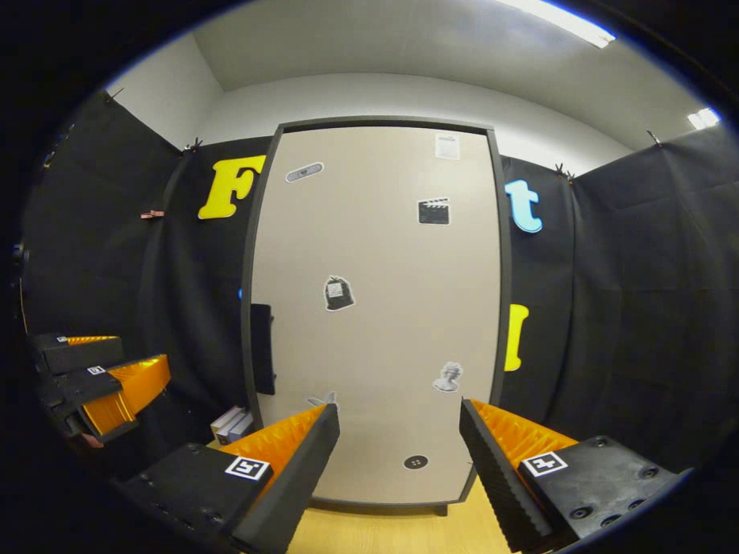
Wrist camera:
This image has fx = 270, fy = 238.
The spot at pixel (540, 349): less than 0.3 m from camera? No.
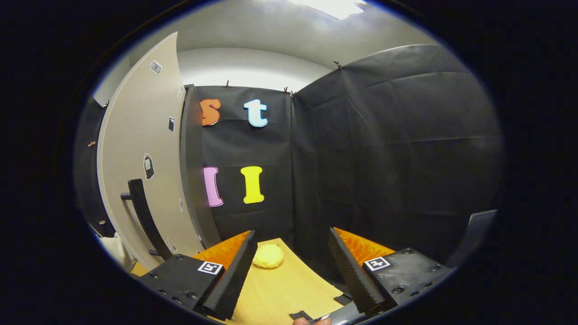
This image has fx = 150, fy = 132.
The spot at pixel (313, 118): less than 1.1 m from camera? Yes.
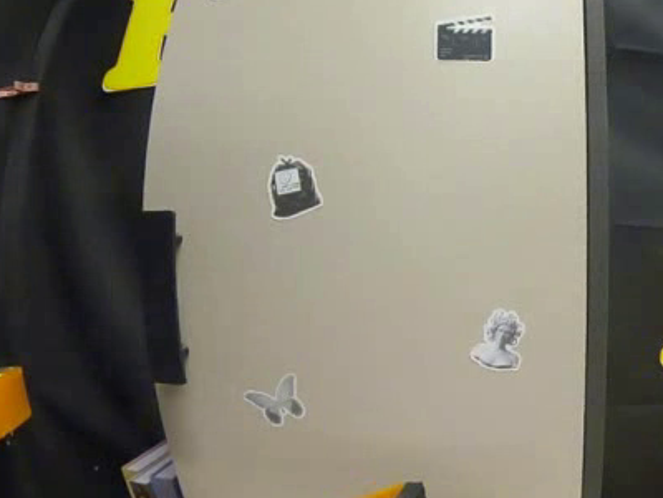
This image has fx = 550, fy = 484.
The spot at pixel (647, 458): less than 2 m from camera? Yes.
